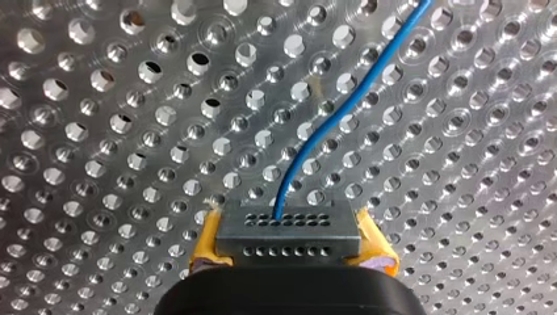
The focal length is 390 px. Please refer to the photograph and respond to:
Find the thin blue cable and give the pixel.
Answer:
(340,112)

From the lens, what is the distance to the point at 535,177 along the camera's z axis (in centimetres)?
21.5

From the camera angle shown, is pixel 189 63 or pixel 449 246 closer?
pixel 189 63

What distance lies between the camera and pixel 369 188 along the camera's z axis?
0.209m

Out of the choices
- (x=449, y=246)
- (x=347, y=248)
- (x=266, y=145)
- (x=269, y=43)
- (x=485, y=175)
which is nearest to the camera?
(x=347, y=248)

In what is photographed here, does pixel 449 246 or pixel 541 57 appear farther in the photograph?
pixel 449 246

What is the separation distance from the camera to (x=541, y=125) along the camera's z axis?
196 mm

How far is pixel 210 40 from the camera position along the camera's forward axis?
16.0 cm

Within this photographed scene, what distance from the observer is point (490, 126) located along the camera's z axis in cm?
19.5

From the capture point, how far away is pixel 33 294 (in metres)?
0.233

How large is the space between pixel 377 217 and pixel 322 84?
3.44 inches

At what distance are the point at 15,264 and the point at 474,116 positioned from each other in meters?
0.254

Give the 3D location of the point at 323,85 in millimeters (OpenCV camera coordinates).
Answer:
(19, -37, 175)

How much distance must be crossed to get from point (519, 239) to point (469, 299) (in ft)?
0.188

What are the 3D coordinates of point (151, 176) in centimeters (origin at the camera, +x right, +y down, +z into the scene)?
(-6.3, 0.4, 19.4)

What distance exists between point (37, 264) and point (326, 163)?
169 mm

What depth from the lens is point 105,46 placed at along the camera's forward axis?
158 millimetres

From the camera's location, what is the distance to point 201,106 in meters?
0.176
